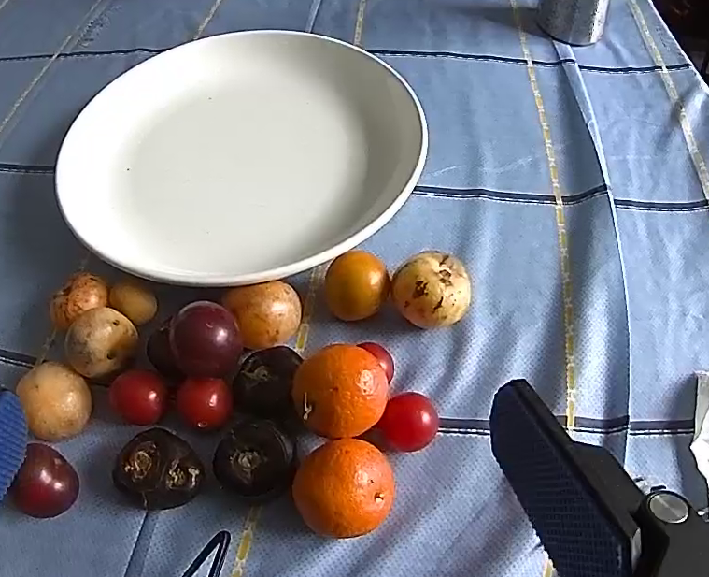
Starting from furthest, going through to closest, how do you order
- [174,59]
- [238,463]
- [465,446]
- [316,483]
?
[174,59] > [465,446] > [238,463] > [316,483]

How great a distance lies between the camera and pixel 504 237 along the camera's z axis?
1.195ft

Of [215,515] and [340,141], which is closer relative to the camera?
[215,515]

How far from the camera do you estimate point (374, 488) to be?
9.65 inches

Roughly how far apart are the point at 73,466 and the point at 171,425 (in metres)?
0.061

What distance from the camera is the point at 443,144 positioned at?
1.352 ft

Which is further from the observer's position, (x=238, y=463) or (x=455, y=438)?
(x=455, y=438)

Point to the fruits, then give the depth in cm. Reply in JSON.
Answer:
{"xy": [250, 374], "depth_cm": 29.4}

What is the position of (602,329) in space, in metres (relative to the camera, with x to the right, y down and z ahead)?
(0.146, 0.027, 0.315)

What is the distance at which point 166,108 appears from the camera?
424 millimetres

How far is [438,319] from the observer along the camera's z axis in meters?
0.304

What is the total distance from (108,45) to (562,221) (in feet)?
1.492

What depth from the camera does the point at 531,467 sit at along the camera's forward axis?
104 mm

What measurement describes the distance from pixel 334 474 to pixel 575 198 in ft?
0.833

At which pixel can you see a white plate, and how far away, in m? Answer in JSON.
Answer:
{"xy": [241, 159], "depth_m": 0.395}

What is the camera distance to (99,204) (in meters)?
0.358

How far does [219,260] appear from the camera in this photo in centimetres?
34.2

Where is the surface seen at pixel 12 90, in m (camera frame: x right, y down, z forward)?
(-0.334, -0.192, 0.471)

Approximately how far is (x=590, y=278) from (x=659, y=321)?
0.055m
